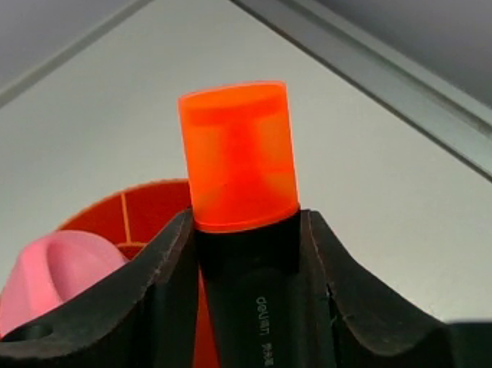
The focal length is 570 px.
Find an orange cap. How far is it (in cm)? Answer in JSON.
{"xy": [239, 164], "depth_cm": 13.0}
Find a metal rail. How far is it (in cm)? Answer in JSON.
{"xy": [471, 143], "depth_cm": 34.6}
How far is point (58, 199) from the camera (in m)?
0.388
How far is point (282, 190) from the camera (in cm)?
13.5
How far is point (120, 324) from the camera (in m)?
0.078
